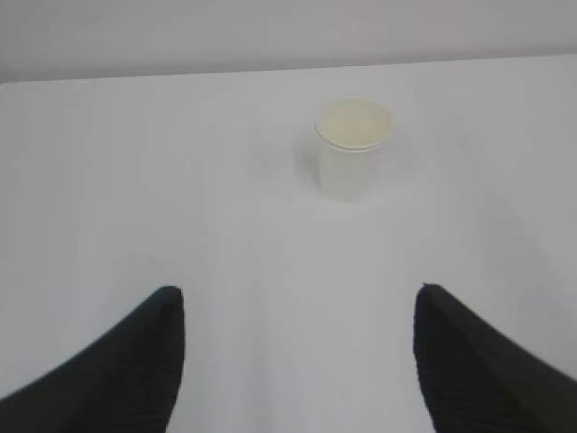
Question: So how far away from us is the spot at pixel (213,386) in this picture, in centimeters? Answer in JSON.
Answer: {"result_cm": 35.2}

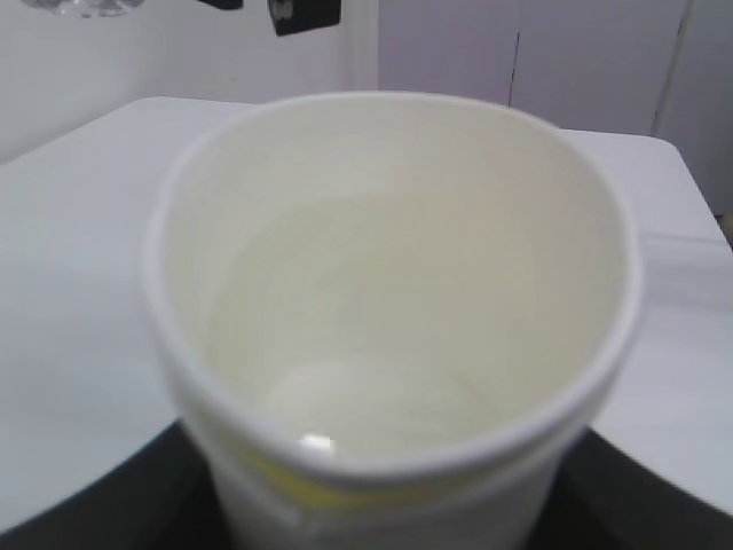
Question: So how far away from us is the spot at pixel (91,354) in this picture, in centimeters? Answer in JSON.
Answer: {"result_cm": 28.2}

